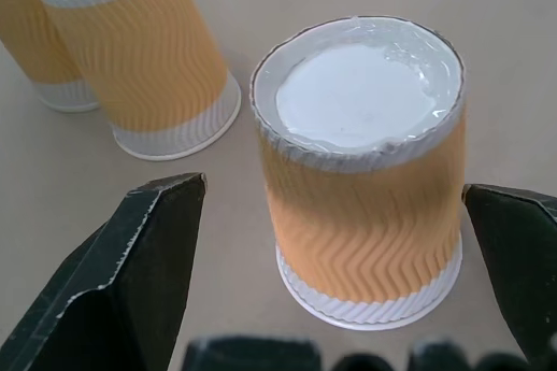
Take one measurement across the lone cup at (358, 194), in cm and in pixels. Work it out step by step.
True span ≈ 10.2 cm
Opposite edges: (358, 17), (358, 329)
Span in the image = 329 - 17 = 312 px
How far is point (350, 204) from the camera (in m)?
0.108
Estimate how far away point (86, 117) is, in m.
0.238
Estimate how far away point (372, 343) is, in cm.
14.1
